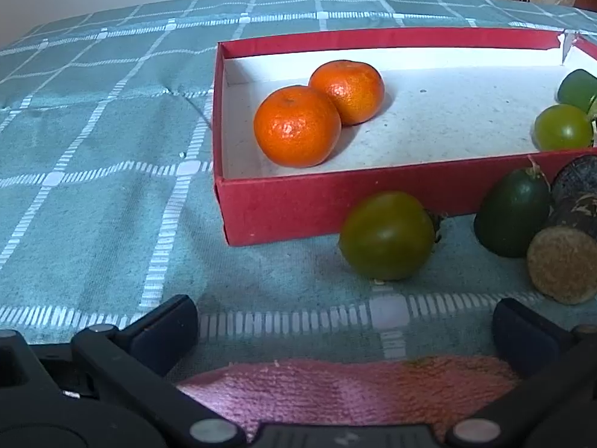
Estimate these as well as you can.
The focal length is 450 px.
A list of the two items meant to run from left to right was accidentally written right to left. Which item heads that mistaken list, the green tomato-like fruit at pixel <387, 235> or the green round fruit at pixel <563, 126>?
the green round fruit

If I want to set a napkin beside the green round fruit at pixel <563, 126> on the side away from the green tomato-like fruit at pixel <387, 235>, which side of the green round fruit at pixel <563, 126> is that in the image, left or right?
right

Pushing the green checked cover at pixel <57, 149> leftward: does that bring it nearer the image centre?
no

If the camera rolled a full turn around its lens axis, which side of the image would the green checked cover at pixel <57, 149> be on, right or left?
left

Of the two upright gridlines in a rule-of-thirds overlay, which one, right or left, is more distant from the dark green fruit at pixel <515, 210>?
left

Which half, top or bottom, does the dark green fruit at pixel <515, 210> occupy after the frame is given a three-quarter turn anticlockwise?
bottom

